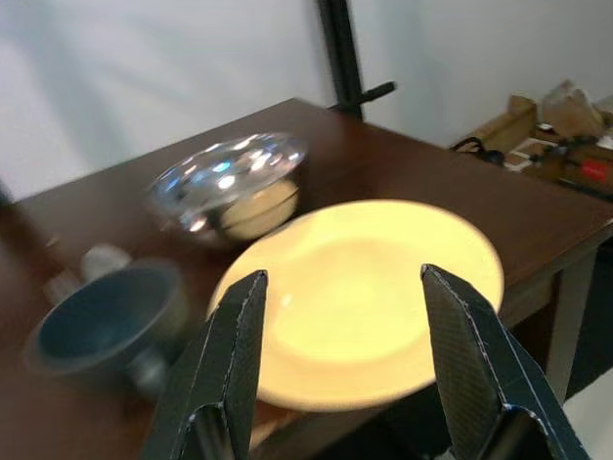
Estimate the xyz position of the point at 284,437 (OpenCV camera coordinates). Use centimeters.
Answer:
(-1.2, 11.5, 22.1)

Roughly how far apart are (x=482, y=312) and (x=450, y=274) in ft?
0.057

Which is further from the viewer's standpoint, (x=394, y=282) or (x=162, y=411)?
(x=394, y=282)

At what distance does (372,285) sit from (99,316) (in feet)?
0.658

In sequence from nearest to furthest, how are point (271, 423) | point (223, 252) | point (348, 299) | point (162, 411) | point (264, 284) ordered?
point (162, 411)
point (264, 284)
point (271, 423)
point (348, 299)
point (223, 252)

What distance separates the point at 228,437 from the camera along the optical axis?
0.068m

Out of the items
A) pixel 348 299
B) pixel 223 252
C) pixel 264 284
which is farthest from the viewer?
pixel 223 252

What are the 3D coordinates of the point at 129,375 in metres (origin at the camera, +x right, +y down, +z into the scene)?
(-0.100, 0.082, 0.228)

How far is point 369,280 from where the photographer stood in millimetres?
301

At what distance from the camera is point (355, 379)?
220 mm

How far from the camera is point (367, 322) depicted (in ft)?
0.869

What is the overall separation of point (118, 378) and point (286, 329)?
10.6cm

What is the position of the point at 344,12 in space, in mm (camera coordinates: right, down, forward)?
(90, -505, 920)

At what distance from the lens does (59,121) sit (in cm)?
95.2

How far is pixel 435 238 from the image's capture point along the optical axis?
0.309 meters

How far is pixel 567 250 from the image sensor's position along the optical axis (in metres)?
0.274

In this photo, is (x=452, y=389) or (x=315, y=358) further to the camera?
(x=315, y=358)

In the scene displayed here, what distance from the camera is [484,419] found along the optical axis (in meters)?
0.070

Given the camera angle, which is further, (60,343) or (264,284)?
(60,343)

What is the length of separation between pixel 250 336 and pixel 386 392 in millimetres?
138

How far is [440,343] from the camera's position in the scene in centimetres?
9.5

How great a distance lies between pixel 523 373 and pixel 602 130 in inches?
62.23

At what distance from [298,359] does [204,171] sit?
261 mm
